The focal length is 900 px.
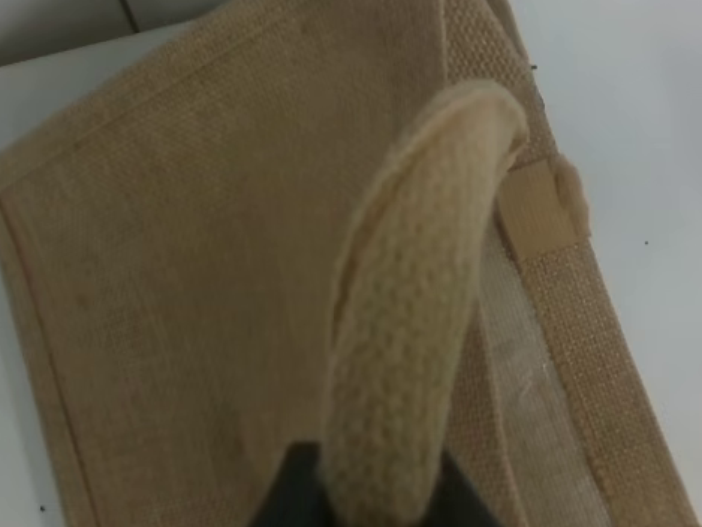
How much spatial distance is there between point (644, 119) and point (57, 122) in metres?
0.287

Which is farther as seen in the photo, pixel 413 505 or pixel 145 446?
pixel 145 446

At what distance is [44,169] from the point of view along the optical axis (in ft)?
1.386

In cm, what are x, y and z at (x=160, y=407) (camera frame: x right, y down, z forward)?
(-8.4, 6.4, 40.0)

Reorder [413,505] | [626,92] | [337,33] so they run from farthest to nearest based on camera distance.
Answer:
[626,92], [337,33], [413,505]

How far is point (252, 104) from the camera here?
15.33 inches

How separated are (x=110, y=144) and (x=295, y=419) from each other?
0.149 m

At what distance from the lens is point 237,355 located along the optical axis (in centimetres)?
39.1

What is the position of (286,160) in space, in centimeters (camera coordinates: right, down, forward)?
(-2.7, -4.3, 38.3)

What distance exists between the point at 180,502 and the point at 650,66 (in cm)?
31.5

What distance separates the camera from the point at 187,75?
398 millimetres

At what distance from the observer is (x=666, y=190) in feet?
1.518

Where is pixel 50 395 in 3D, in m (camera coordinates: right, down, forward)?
(-0.140, 0.062, 0.421)

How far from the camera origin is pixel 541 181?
1.453 ft

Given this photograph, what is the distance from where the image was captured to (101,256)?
41.1cm

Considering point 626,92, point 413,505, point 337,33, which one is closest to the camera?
point 413,505

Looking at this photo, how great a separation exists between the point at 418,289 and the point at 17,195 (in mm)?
377

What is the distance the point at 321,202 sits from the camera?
1.228 feet

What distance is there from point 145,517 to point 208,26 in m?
0.216

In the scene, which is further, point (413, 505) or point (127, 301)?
point (127, 301)

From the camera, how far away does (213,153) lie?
1.294 feet

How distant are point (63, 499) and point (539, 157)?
0.910 ft
